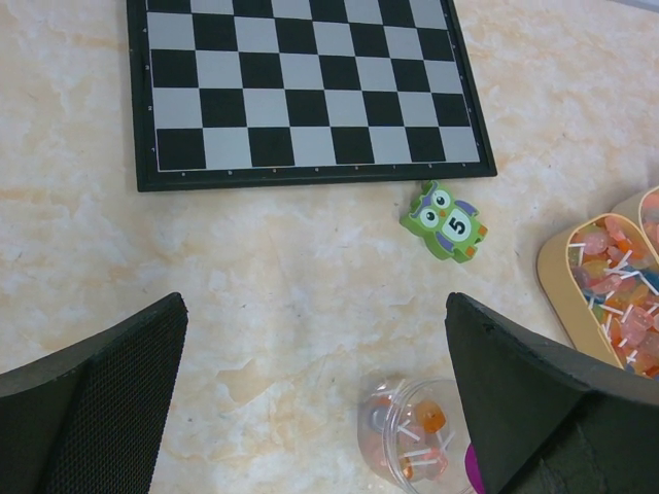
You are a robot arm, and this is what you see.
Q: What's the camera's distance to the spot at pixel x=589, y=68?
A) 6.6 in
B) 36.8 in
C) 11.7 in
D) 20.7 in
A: D
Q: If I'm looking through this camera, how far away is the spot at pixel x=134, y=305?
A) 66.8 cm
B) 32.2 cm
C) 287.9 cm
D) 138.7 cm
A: B
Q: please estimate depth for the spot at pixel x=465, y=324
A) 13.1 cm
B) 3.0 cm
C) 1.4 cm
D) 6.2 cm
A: A
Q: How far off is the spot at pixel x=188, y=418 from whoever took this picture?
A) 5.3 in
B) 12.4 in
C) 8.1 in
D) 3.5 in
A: B
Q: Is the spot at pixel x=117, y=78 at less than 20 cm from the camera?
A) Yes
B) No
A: B
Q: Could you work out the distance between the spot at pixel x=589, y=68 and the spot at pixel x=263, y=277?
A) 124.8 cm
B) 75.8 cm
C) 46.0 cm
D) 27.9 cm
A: C
